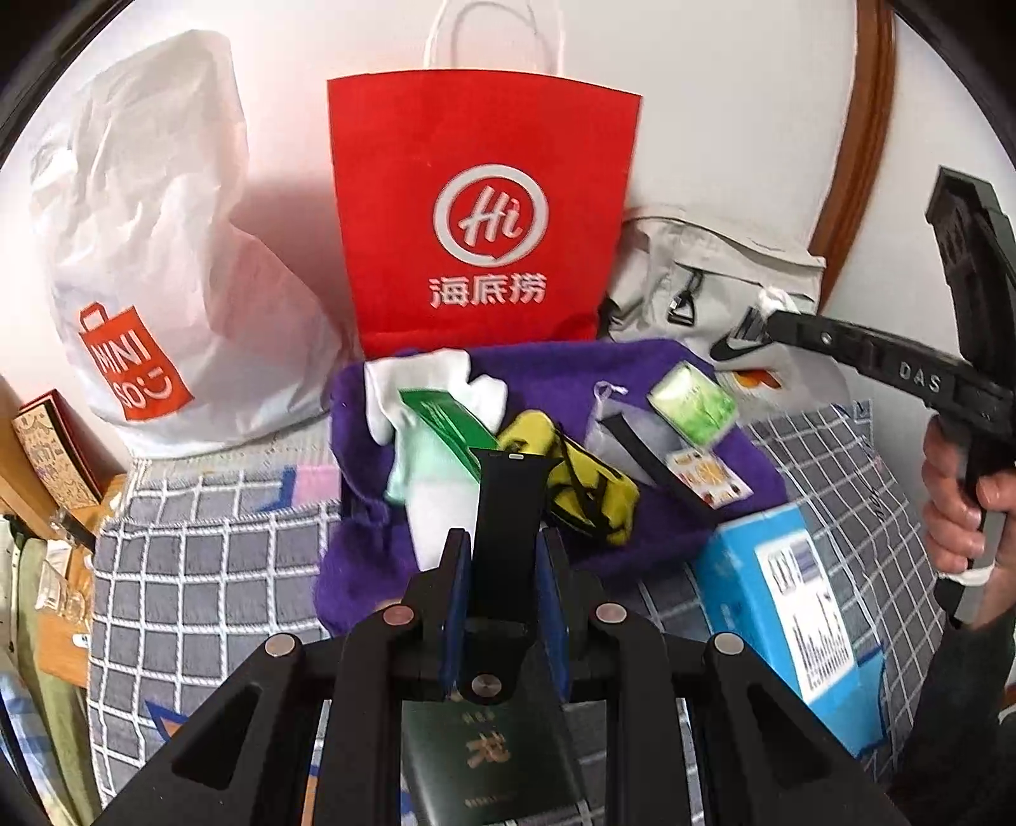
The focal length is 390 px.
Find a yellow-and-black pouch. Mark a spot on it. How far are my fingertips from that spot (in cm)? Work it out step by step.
Where the fingertips would meet: pixel (500, 543), depth ≈ 13.1 cm
Yellow-and-black pouch: pixel (590, 497), depth ≈ 25.5 cm
Forward = object depth - fingertip depth = 25.5 - 13.1 = 12.4 cm
Right of the fingertips ≈ 6.0 cm
Down from the fingertips ≈ 0.3 cm
Straight-line distance = sqrt(forward^2 + right^2 + down^2) = sqrt(12.4^2 + 6.0^2 + 0.3^2) = 13.8 cm
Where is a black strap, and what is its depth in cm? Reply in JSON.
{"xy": [615, 422], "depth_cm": 33.6}
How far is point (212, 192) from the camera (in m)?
0.139
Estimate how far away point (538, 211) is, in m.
0.260
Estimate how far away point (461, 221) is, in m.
0.256
